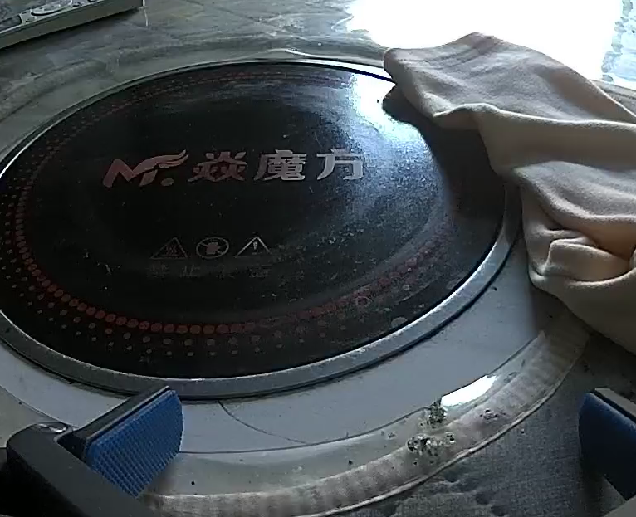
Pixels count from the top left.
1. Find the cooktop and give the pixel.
(227, 224)
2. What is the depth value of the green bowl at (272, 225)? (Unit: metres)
The camera can't see the green bowl from here.
